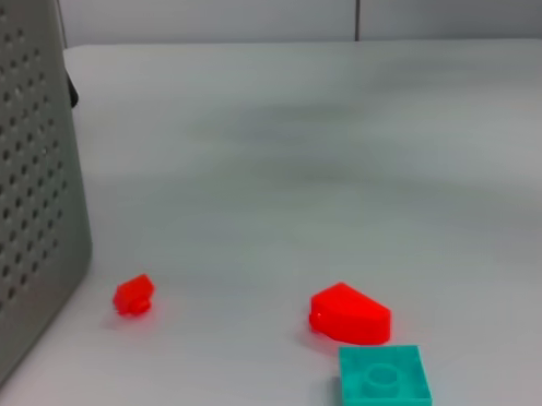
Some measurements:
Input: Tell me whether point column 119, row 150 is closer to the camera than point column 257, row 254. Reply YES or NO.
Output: NO
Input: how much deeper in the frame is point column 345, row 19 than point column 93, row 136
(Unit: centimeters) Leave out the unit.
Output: 25.9
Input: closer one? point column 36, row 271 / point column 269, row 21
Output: point column 36, row 271
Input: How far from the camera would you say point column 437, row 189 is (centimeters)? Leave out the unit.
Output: 42.7
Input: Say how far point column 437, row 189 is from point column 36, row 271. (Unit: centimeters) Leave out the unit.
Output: 25.4
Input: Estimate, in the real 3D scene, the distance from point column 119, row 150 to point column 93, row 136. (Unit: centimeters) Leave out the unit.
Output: 4.6
